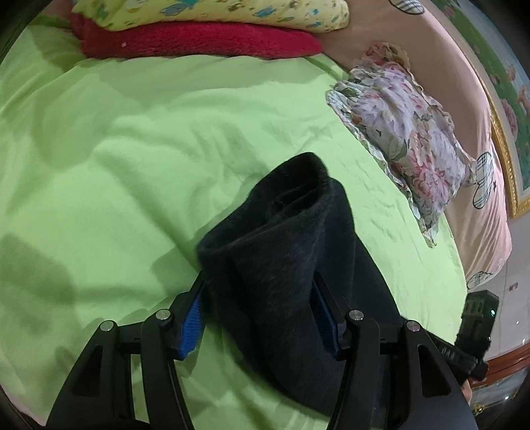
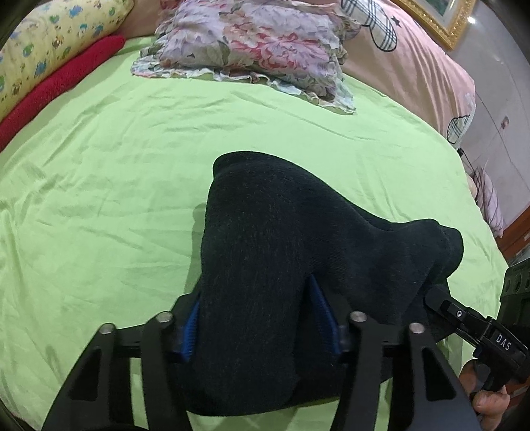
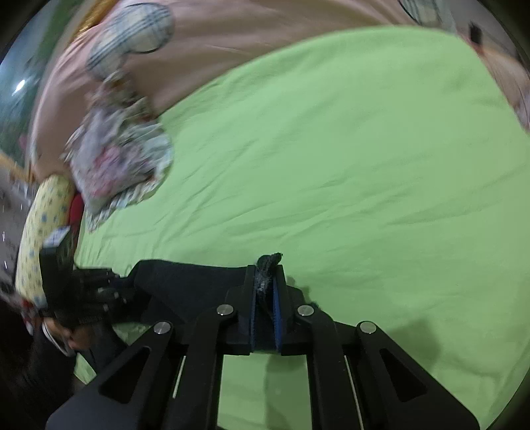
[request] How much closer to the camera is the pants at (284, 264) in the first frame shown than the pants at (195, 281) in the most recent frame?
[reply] 93 mm.
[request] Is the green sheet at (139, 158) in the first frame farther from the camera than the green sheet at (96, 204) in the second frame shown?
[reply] No.
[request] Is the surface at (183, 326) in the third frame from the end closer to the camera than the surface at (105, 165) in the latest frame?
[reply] Yes.
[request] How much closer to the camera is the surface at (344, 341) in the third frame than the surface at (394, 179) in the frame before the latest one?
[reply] 227 mm.
